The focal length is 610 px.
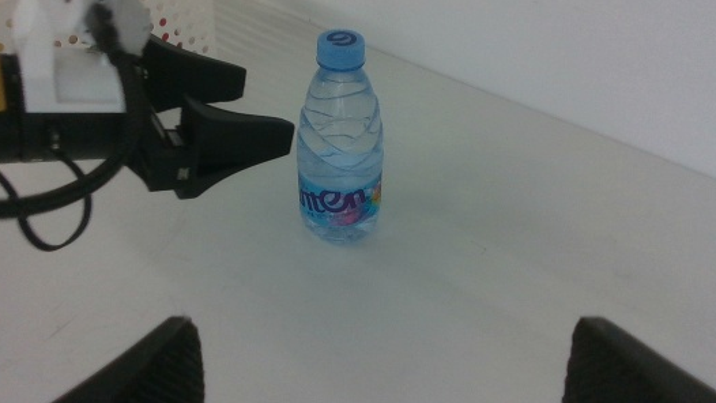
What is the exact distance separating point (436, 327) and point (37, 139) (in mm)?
281

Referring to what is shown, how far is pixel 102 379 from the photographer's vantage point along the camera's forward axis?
0.09m

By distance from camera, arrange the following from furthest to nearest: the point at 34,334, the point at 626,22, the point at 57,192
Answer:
the point at 626,22 > the point at 34,334 > the point at 57,192

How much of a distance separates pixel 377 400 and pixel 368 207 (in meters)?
0.15

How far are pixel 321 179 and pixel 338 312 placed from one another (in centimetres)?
9.8

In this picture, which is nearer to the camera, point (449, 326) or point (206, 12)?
point (449, 326)

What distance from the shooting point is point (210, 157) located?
33.3 cm

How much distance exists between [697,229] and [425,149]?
0.801 feet

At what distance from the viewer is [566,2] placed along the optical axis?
57.7 centimetres

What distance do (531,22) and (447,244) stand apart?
0.26 metres

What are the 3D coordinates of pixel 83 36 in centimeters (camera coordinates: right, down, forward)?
(-13.0, -7.9, 29.3)

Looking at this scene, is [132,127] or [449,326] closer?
[132,127]

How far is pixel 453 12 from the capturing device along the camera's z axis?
2.165ft

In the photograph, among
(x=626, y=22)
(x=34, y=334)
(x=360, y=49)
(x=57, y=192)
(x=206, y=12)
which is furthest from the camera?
(x=206, y=12)

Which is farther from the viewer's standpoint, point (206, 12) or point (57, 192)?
point (206, 12)

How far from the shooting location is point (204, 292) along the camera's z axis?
0.46 m

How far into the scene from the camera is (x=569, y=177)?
570 millimetres

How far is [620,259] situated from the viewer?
493 millimetres

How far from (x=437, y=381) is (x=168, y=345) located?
1.089ft

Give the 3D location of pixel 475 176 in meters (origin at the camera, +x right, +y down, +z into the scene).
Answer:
(0.109, -0.023, 0.570)

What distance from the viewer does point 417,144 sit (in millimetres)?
604

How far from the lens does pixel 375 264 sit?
1.592 feet

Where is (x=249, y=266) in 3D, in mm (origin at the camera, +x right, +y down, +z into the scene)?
(-84, 50, 480)
